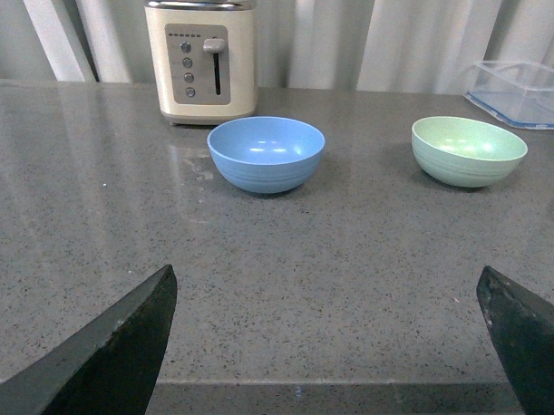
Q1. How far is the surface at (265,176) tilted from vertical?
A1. 17°

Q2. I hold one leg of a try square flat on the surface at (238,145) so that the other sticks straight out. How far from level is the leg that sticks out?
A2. 24°

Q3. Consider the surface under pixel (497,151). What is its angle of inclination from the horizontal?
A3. 58°

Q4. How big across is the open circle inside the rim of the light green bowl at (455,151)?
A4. 4.9 inches

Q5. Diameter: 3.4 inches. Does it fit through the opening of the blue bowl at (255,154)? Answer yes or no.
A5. Yes

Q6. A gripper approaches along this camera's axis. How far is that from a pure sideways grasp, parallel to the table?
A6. 33°

